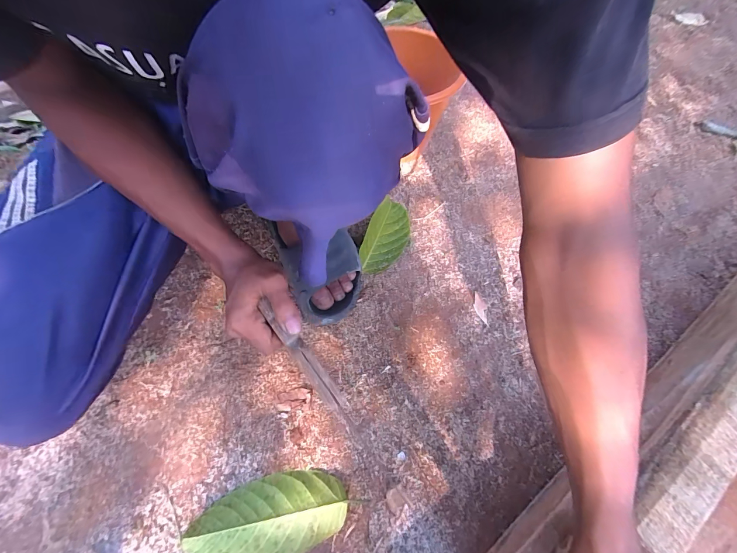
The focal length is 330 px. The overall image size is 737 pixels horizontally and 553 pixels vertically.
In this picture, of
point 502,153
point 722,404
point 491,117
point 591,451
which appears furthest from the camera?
point 491,117

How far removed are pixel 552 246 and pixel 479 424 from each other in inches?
11.77

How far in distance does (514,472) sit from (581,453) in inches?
7.58

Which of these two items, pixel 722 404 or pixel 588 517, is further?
pixel 722 404

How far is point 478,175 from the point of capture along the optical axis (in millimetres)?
677

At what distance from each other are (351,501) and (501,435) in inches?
8.16

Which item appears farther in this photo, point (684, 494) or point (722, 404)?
point (722, 404)

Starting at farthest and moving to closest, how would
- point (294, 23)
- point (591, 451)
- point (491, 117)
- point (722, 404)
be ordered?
point (491, 117) → point (722, 404) → point (591, 451) → point (294, 23)

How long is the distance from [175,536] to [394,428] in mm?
276

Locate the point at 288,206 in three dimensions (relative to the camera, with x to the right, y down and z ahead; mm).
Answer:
(-48, -43, 202)

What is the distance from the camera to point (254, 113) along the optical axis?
156 mm

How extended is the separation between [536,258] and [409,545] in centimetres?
35.2

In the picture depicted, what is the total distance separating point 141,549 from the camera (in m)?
0.368

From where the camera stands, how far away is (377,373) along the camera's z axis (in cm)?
47.6

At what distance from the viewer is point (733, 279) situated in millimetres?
527

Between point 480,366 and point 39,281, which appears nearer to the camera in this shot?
point 39,281

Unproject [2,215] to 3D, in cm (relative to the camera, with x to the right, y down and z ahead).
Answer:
(-37.1, -6.2, 33.9)

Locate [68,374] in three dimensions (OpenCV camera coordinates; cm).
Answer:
(-30.3, 10.0, 33.9)

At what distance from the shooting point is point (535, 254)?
0.832ft

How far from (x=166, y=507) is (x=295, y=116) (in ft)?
1.523

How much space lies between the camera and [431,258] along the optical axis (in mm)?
584

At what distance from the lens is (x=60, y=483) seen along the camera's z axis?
15.89 inches

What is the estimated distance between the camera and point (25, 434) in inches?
12.83
